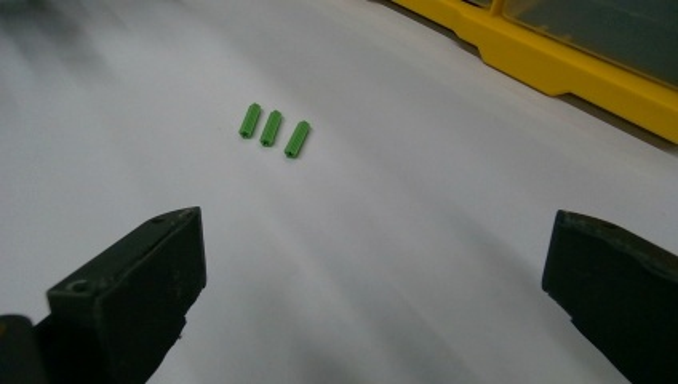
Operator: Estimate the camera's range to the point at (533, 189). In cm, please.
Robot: 16.5 centimetres
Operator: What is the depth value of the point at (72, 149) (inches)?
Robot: 7.6 inches
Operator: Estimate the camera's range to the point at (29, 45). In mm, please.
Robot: 265 millimetres
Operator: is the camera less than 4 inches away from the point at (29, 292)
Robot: no
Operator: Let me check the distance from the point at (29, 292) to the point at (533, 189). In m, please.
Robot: 0.226 metres
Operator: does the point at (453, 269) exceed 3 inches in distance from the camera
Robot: yes
